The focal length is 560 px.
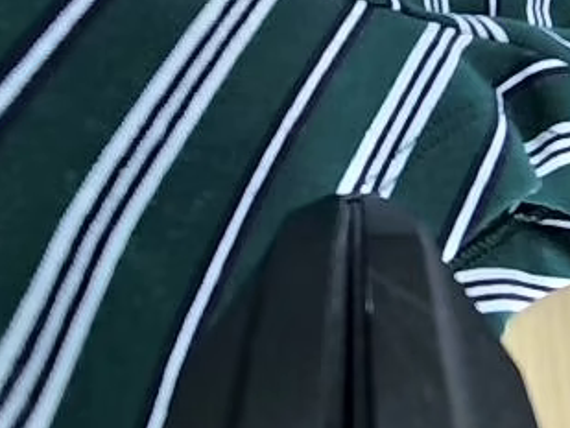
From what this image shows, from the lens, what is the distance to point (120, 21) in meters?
0.09

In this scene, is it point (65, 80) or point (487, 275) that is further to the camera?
point (487, 275)

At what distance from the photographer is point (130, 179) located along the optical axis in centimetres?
8.9

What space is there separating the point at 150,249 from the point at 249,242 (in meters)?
0.02

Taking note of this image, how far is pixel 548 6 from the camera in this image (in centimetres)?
16.5

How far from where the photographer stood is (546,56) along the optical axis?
13.1 cm

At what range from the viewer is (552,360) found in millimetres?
149

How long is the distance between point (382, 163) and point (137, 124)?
0.05 metres

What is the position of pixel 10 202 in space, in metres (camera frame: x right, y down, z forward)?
(-0.037, -0.002, 0.078)

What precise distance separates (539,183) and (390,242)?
6.3 centimetres

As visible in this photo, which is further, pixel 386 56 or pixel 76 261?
pixel 386 56

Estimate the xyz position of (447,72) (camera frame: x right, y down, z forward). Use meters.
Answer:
(0.035, -0.030, 0.117)

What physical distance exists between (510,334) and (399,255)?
8.3 centimetres

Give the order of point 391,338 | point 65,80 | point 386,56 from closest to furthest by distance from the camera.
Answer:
point 391,338, point 65,80, point 386,56

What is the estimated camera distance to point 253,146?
0.325 ft

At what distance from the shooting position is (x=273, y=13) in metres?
0.11

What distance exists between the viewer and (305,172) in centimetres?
10.2

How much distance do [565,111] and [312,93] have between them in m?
0.06

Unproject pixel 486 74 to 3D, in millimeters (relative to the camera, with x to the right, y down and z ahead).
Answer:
(46, -32, 126)

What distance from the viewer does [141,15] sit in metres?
0.09

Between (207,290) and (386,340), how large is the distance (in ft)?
0.12

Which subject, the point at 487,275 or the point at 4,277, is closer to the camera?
the point at 4,277

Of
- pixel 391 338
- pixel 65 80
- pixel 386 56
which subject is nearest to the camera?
pixel 391 338
